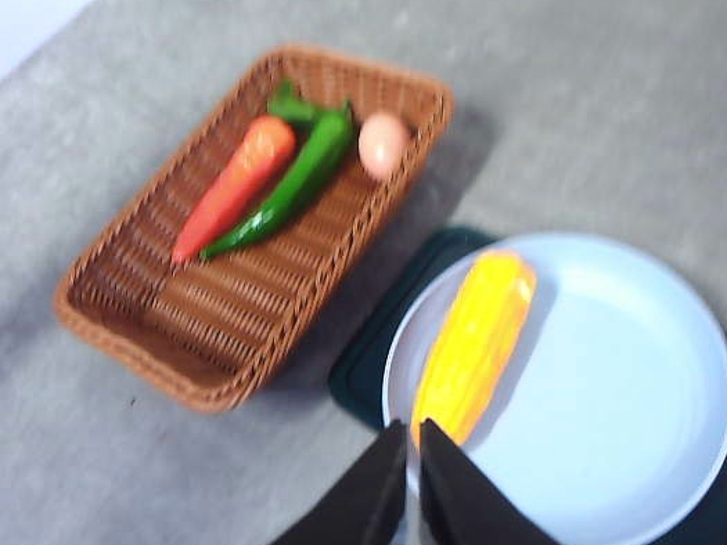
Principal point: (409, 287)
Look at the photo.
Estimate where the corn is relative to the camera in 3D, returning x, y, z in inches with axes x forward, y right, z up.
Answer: (14.4, 1.5, -1.3)
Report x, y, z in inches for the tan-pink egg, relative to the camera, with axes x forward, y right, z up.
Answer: (18.7, -0.7, 4.5)
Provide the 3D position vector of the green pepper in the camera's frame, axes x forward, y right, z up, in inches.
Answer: (19.9, -2.5, 5.1)
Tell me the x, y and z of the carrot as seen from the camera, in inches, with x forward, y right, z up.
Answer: (19.8, -4.6, 4.4)
